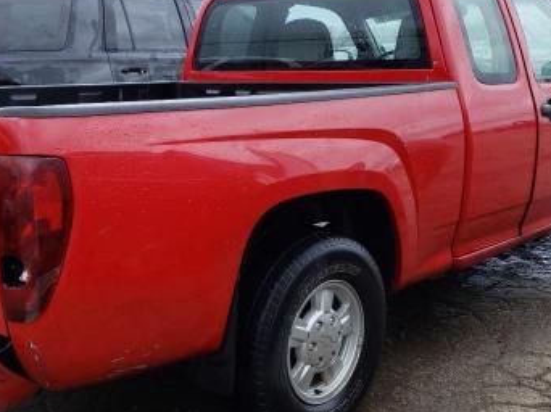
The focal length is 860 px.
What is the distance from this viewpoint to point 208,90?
15.4ft

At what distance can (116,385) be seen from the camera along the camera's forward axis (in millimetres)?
3793

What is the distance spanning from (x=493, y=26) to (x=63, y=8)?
4062 mm

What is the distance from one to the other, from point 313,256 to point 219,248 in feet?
1.62

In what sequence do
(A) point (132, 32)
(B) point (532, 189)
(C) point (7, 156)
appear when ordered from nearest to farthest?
(C) point (7, 156) < (B) point (532, 189) < (A) point (132, 32)

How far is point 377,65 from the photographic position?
4.06 m

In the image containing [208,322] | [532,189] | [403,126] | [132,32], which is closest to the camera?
[208,322]

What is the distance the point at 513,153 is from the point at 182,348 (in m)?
2.07

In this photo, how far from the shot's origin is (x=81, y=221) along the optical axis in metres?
2.29

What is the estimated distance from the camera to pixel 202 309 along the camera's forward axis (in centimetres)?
265

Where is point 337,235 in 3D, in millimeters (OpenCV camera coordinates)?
(234, 114, 3272)

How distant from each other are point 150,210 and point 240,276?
2.14ft

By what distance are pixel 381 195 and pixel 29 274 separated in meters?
1.52

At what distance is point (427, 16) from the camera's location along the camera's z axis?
385 cm

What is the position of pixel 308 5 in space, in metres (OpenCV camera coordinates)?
(0.16, -0.99, 4.30)

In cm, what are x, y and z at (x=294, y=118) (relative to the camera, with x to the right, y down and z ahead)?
(6, -30, 292)

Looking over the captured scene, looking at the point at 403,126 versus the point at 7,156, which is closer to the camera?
the point at 7,156

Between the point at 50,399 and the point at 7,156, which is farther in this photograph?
the point at 50,399

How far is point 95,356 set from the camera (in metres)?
2.45

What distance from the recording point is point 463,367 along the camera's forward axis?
13.1 ft

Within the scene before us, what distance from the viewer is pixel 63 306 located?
7.58 ft

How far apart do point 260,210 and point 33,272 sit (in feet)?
2.62

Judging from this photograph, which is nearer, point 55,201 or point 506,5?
point 55,201
